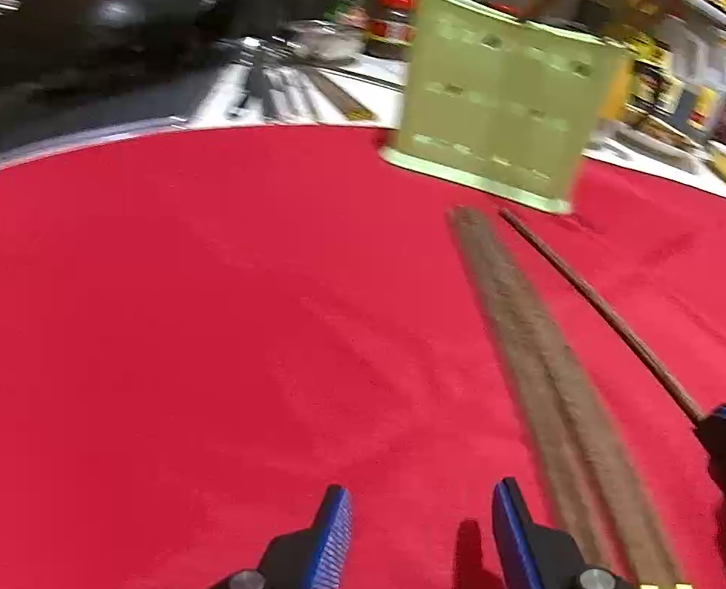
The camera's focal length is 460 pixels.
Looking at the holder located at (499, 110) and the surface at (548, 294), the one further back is the holder located at (499, 110).
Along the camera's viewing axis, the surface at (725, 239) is 34.8 cm out.
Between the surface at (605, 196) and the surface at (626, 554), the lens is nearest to the surface at (626, 554).
